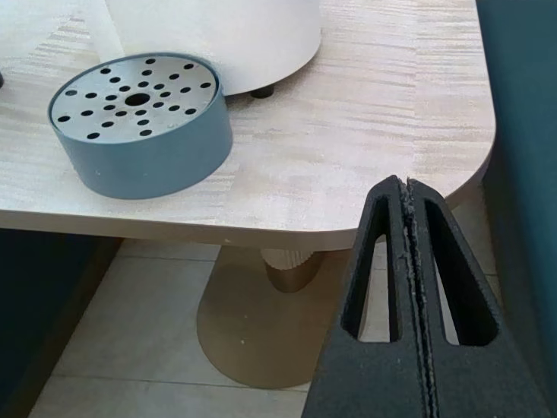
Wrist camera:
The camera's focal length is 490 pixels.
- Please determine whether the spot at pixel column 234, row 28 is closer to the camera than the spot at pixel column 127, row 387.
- Yes
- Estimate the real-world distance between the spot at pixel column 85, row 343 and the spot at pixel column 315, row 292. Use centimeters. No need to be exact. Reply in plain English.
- 53 cm or so.
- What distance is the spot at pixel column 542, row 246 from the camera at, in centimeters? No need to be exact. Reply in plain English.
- I'd estimate 68 cm.
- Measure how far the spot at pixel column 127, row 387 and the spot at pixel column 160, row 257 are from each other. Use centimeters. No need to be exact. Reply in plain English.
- Just about 35 cm.
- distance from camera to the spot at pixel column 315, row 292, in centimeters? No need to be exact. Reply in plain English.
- Roughly 119 cm from the viewpoint.
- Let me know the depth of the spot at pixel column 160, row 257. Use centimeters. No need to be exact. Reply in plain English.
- That's 132 cm.
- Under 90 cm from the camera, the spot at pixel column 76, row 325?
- No
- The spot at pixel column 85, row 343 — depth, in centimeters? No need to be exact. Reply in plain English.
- I'd say 117 cm.
